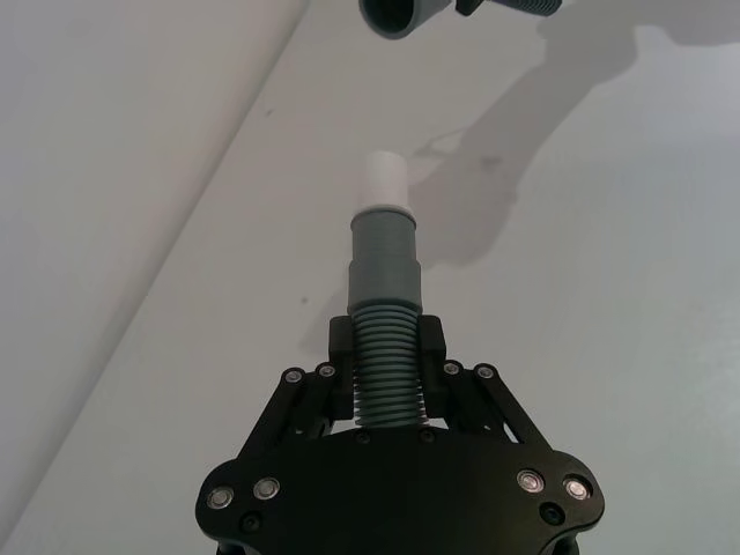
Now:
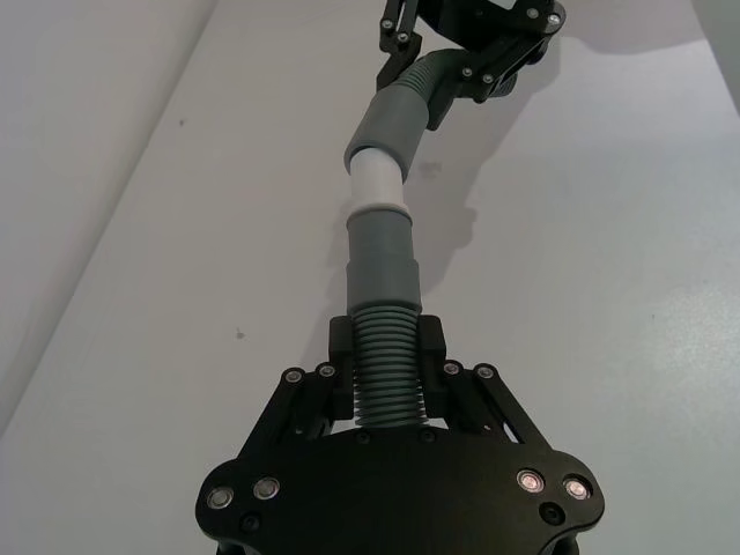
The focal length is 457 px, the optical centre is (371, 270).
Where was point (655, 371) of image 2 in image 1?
[701, 361]
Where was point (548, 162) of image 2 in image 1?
[611, 154]
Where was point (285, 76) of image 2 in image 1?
[362, 73]
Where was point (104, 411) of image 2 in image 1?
[188, 356]
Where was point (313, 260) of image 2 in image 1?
hidden
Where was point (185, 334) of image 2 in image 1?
[258, 298]
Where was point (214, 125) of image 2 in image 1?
[295, 117]
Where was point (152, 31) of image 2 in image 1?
[246, 33]
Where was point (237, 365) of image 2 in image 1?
[300, 327]
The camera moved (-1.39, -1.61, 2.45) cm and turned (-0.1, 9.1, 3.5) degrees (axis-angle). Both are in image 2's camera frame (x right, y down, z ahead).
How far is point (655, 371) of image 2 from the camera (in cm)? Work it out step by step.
In image 1: (701, 361)
Lens distortion: small
Without the rotation = (701, 361) rotated by (0.1, -9.1, -3.5) degrees = (605, 335)
Disparity in x = 605 - 655 = -50 px
Pixels from centre = 605 - 371 = 234 px
Depth = (focal length * move right - pixels from centre * move ahead) / disparity = (457 * (-1.39) - 234 * 2.45) / (-50) = (-635.23 - 573.3) / (-50) = -1208.53 / (-50) = 24.2 cm
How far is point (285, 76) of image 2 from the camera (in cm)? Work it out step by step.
In image 1: (362, 73)
Lens distortion: small
Without the rotation = (362, 73) rotated by (0.1, -9.1, -3.5) degrees = (276, 72)
Disparity in x = 276 - 285 = -9 px, too small to triangulate
Estimated depth ≈ 50.6 cm
